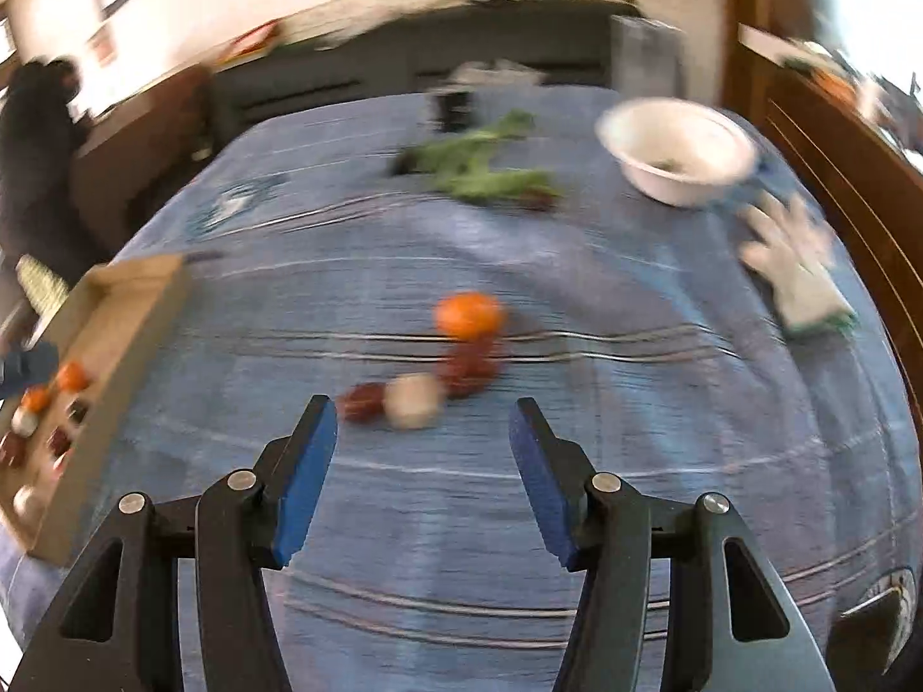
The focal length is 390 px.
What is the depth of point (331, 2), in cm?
124.3
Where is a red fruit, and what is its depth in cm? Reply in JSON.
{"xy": [469, 363], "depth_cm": 21.4}
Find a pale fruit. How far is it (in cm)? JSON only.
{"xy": [412, 399], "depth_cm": 20.7}
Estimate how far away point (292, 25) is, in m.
1.339
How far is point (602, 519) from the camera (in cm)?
6.6
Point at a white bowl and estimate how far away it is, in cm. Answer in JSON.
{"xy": [676, 159], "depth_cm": 32.5}
